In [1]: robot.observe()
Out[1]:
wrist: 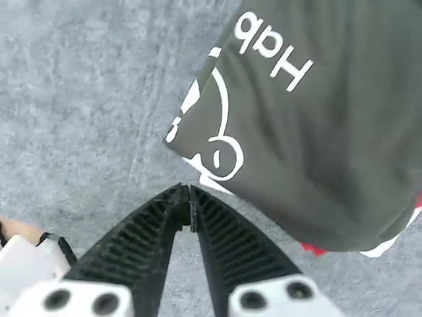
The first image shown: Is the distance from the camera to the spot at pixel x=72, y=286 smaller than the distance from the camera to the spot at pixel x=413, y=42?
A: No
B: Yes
B
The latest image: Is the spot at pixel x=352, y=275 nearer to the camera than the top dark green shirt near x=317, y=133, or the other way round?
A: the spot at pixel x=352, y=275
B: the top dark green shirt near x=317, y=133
B
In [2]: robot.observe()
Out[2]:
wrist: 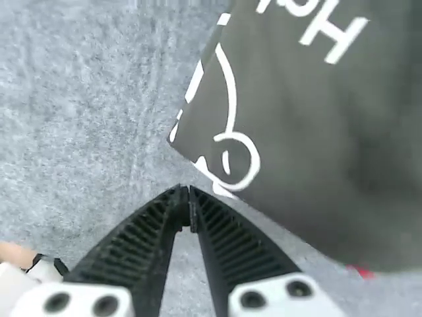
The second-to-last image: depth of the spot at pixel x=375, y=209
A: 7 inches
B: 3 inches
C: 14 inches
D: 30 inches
A
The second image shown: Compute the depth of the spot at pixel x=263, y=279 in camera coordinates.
3 inches
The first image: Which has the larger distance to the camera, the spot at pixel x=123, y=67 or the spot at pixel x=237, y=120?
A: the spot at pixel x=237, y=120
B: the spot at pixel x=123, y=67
B
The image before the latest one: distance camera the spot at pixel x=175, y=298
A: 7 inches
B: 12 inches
B
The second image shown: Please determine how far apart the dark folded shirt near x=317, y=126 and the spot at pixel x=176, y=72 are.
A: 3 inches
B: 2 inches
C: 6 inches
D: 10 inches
A
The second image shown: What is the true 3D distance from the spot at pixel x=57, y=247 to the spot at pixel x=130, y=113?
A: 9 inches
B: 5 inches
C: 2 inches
B
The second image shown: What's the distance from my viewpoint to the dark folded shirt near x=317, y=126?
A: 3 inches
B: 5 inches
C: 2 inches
B
